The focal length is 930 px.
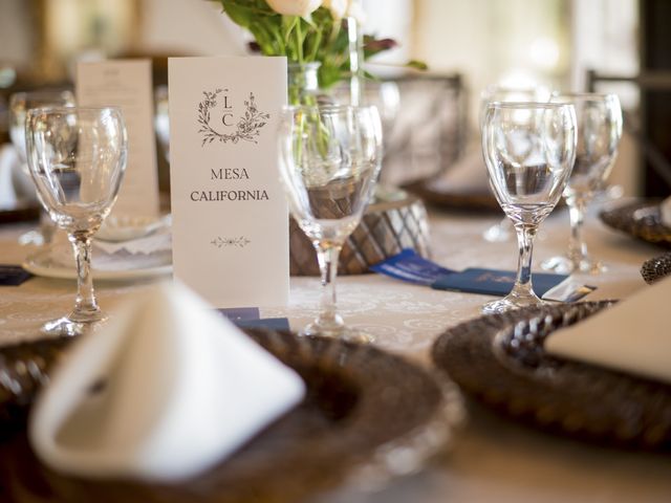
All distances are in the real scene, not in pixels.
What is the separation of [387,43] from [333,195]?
565 millimetres

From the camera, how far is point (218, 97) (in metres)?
1.09

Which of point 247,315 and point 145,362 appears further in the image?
point 247,315

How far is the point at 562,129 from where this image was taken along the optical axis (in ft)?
3.37

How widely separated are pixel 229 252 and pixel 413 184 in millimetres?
934

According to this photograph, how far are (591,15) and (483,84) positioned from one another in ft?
5.47

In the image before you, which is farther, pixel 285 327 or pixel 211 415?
pixel 285 327

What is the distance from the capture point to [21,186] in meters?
2.01

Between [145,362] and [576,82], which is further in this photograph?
[576,82]

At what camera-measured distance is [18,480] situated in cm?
61

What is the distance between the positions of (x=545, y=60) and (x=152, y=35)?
390 centimetres

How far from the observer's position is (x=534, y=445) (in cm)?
68

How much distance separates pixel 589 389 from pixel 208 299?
56 cm

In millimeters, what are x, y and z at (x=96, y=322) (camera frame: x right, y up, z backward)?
(-267, -79, -1034)

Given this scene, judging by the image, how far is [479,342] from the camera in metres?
0.78

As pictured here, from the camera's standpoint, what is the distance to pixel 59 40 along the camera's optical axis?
859 centimetres

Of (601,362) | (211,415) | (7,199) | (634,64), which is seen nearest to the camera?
(211,415)

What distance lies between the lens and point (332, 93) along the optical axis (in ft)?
4.88

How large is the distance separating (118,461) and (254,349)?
15 centimetres

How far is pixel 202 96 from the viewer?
3.58ft

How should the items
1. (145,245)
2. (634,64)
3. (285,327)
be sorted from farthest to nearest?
1. (634,64)
2. (145,245)
3. (285,327)

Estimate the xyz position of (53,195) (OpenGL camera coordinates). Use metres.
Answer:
(-0.31, 0.06, -1.02)

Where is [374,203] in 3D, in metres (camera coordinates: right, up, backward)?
(0.06, 0.07, -1.43)
